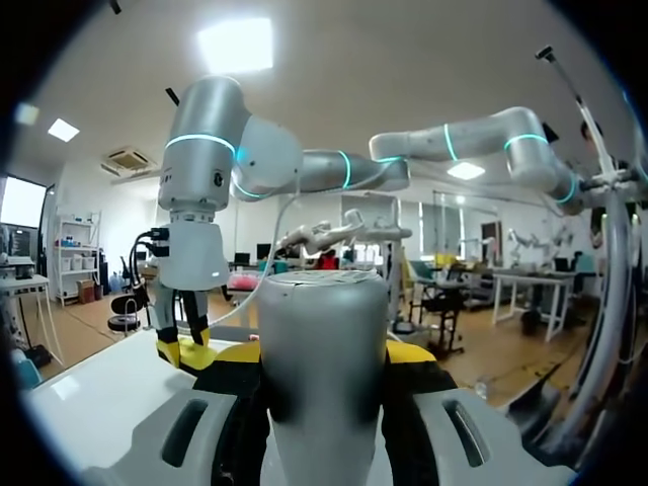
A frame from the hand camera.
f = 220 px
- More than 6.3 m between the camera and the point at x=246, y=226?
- no
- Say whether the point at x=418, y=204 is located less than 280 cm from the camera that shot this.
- no
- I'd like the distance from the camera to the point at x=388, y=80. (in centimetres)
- 155.7 cm
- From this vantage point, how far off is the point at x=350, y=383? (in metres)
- 0.066 m
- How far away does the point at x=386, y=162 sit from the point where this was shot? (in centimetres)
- 50.9 cm
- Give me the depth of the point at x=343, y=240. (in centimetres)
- 147.9 cm
